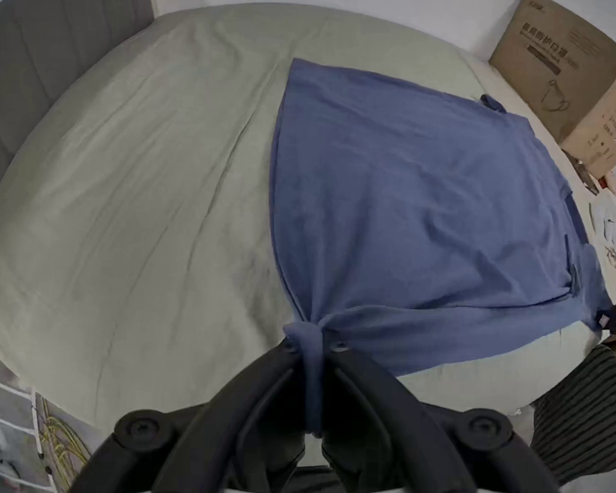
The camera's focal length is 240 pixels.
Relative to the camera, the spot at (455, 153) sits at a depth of 28 centimetres.
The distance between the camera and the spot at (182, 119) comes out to 25 centimetres.
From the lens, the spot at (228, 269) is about 19 centimetres away.
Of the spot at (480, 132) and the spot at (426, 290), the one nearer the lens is the spot at (426, 290).
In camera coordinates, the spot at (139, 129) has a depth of 24 centimetres.
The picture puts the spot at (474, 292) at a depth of 20 centimetres.
